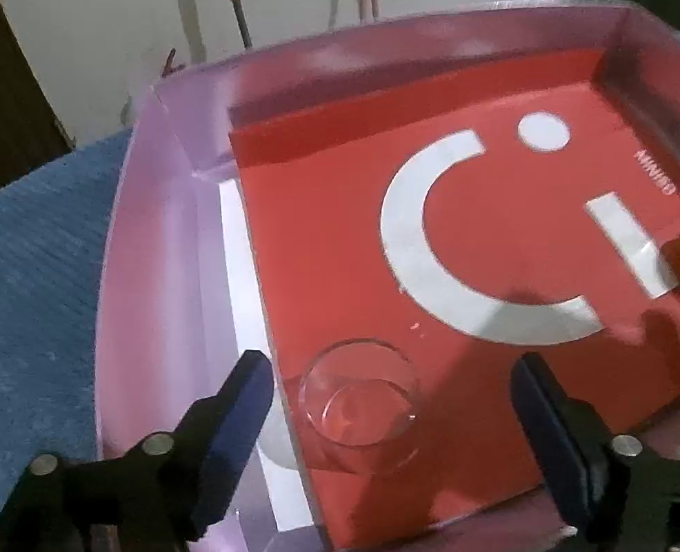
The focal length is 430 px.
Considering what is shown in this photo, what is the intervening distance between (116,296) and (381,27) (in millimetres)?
180

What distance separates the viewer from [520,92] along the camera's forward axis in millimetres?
236

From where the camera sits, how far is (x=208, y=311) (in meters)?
0.194

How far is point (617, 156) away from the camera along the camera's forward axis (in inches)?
8.14

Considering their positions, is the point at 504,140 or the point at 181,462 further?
the point at 504,140

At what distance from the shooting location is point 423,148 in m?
0.229

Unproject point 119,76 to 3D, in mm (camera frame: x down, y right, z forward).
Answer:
(-593, -700, 1086)

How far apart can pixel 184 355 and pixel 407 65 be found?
0.620ft

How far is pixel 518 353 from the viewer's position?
0.528 ft

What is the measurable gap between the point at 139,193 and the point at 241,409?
112 mm

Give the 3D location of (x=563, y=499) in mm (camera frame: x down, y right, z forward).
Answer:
(46, 43, 69)

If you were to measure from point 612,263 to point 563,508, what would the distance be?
0.484ft

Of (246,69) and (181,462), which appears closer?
(181,462)

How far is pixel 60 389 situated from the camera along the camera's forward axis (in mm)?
181

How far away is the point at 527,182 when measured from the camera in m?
0.209

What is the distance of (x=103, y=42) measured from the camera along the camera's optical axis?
38.44 inches

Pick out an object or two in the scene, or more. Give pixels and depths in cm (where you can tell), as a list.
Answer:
- pink box (144, 306): 14.6 cm
- clear glass cup (359, 401)

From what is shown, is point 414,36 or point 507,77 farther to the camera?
point 507,77
